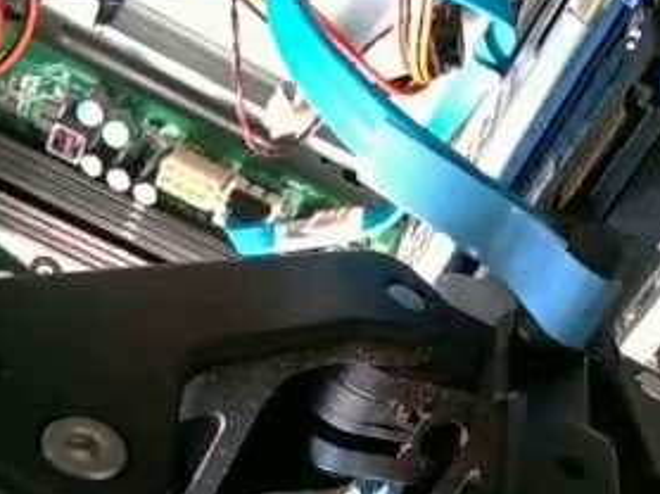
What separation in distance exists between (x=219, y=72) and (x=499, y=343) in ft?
0.698

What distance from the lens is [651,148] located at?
14.1 cm

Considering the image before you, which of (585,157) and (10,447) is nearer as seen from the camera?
(10,447)

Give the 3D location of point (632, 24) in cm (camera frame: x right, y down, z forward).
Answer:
(4.5, -3.4, 14.0)

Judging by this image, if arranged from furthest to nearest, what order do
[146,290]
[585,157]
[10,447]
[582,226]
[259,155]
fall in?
1. [259,155]
2. [585,157]
3. [582,226]
4. [146,290]
5. [10,447]

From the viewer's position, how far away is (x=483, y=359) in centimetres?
11.8

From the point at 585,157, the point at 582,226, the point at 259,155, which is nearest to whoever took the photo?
the point at 582,226

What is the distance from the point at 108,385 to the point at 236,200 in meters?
0.232

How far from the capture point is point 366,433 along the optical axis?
11.1 centimetres

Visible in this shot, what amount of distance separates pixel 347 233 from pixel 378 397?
15.2 centimetres

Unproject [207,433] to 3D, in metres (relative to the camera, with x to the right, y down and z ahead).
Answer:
(-0.012, 0.019, 0.098)

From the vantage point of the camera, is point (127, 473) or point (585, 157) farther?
point (585, 157)

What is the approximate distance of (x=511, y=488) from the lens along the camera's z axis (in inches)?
3.28

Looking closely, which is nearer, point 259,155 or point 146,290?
point 146,290

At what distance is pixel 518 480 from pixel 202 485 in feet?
0.111

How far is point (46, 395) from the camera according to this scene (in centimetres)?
7.9

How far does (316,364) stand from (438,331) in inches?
0.65

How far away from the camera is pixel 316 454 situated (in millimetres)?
111

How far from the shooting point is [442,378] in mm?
112

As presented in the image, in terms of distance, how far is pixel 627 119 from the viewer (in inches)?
5.49

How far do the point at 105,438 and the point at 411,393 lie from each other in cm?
4.4

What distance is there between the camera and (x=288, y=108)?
0.979 feet

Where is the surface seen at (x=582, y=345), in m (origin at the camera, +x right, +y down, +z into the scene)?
(0.035, 0.014, 0.127)
